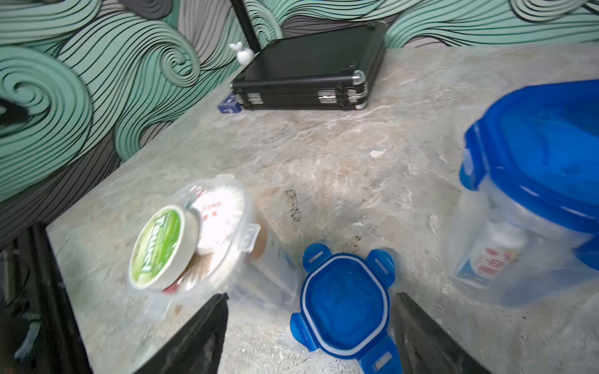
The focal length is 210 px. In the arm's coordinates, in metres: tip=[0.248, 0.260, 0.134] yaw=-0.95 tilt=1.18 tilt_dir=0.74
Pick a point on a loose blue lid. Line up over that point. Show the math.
Loose blue lid: at (344, 300)
Spot straight below the gripper: (343, 341)
Gap right in the picture ≈ 0.005 m
Gap up in the picture ≈ 0.032 m
Picture right, in the arm's axes = (cos(yaw), sin(yaw)) = (cos(-0.95), sin(-0.95)) = (0.582, -0.813)
Picture up, in the arm's axes = (-sin(yaw), cos(yaw)) = (0.813, 0.582)
Move = gap right × picture right + gap up × picture up = 0.005 × (0.582, -0.813) + 0.032 × (0.813, 0.582) = (0.029, 0.015) m
New position = tip + move = (0.248, 0.260) + (0.029, 0.015) = (0.277, 0.275) m
Distance to move = √(0.029² + 0.015²) = 0.033 m
Already lined up (within 0.02 m)? 0.033 ≥ 0.02, so no
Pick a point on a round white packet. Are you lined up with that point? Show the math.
Round white packet: at (220, 211)
Spot straight below the gripper: (343, 341)
Gap right in the picture ≈ -0.056 m
Gap up in the picture ≈ 0.052 m
Picture right, in the arm's axes = (cos(yaw), sin(yaw)) = (cos(-0.95), sin(-0.95)) = (0.582, -0.813)
Picture up, in the arm's axes = (-sin(yaw), cos(yaw)) = (0.813, 0.582)
Move = gap right × picture right + gap up × picture up = -0.056 × (0.582, -0.813) + 0.052 × (0.813, 0.582) = (0.010, 0.076) m
New position = tip + move = (0.248, 0.260) + (0.010, 0.076) = (0.258, 0.336) m
Distance to move = √(0.010² + 0.076²) = 0.077 m
Lined up (within 0.02 m)? 0.077 ≥ 0.02, so no
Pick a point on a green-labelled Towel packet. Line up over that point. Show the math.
Green-labelled Towel packet: at (159, 246)
Spot straight below the gripper: (343, 341)
Gap right in the picture ≈ -0.088 m
Gap up in the picture ≈ 0.031 m
Picture right, in the arm's axes = (cos(yaw), sin(yaw)) = (cos(-0.95), sin(-0.95)) = (0.582, -0.813)
Picture up, in the arm's axes = (-sin(yaw), cos(yaw)) = (0.813, 0.582)
Move = gap right × picture right + gap up × picture up = -0.088 × (0.582, -0.813) + 0.031 × (0.813, 0.582) = (-0.026, 0.090) m
New position = tip + move = (0.248, 0.260) + (-0.026, 0.090) = (0.222, 0.350) m
Distance to move = √((-0.026)² + 0.090²) = 0.094 m
Already lined up (within 0.02 m)? 0.094 ≥ 0.02, so no
